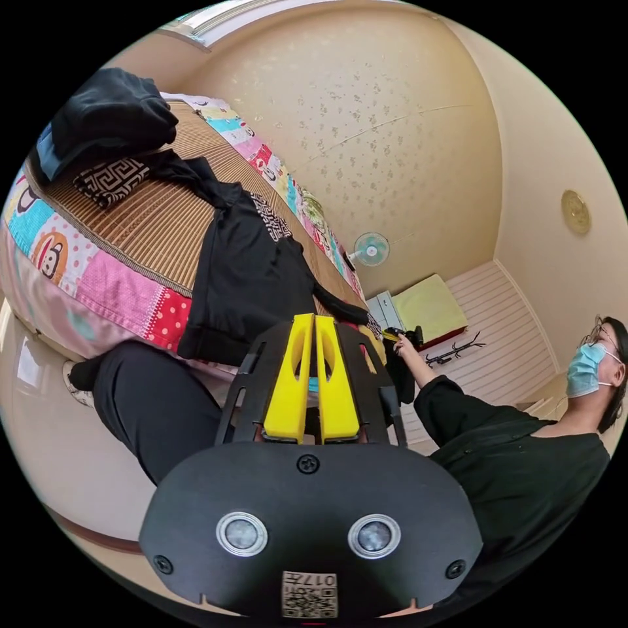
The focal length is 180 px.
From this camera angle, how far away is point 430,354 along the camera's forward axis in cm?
243.0

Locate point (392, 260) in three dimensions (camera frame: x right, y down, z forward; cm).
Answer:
(102.8, -81.7, 237.4)

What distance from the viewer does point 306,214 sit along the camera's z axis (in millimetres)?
1339

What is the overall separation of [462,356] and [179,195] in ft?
10.632

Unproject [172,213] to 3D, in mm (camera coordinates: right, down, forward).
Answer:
(-299, -216, 267)

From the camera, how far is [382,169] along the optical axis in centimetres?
140.4

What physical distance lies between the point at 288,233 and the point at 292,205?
53.1cm

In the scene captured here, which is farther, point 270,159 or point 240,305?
point 270,159

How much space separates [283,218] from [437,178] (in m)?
1.952

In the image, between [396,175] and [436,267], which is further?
[436,267]

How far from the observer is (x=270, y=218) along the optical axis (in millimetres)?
630

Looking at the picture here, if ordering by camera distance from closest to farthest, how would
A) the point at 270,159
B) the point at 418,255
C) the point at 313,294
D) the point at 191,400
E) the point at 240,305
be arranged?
the point at 191,400 → the point at 240,305 → the point at 313,294 → the point at 270,159 → the point at 418,255

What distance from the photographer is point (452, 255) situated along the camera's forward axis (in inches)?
92.19

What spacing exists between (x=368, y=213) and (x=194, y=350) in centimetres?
212.6

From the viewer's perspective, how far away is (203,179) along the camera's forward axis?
334 mm

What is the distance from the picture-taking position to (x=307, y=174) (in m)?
1.415

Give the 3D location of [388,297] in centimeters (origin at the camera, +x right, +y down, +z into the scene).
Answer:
(108.2, -33.1, 272.4)

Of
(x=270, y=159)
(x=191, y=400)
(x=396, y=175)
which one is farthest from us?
(x=396, y=175)

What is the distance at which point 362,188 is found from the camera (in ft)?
5.146

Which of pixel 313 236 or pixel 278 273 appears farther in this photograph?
pixel 313 236

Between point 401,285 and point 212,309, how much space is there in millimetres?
2989

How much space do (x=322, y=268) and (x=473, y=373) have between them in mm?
2679

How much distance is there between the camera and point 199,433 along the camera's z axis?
201mm
